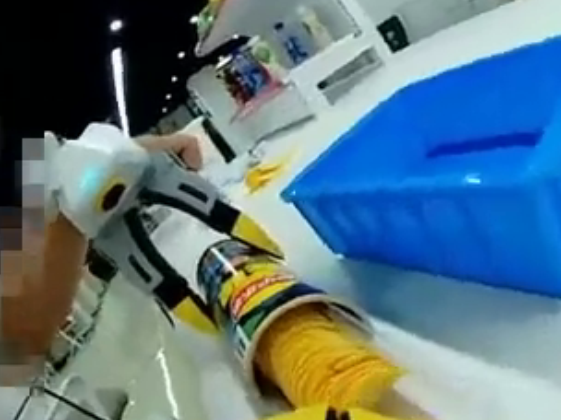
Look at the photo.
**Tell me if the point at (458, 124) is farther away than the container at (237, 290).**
Yep

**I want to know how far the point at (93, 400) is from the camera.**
Roughly 41.8in

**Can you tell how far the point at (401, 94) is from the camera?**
Roughly 13.6in

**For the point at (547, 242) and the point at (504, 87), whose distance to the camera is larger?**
The point at (504, 87)

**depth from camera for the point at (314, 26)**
Roughly 49.9in

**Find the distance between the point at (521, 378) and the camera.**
Roughly 4.9in

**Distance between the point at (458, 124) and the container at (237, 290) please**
Roughly 9.3in

